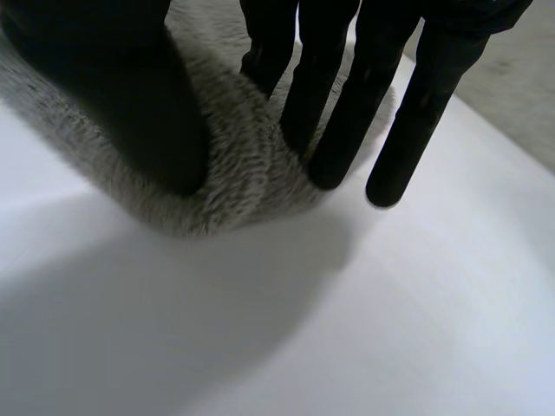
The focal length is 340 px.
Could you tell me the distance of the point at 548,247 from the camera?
29.0cm

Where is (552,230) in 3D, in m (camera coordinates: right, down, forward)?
(0.271, 0.025, 0.330)

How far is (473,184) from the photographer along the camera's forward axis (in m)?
0.305

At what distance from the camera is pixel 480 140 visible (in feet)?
1.426

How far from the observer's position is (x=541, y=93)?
0.527 metres

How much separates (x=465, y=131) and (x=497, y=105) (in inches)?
8.09

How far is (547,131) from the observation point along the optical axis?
0.536 metres

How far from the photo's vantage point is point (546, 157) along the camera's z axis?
546 mm

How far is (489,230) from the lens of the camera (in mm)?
252

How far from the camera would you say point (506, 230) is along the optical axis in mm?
270

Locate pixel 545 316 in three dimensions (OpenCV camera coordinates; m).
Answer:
(0.166, 0.069, 0.208)

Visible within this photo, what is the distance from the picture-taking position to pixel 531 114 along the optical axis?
543 mm

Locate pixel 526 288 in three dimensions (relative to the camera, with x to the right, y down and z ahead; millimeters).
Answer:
(165, 54, 221)
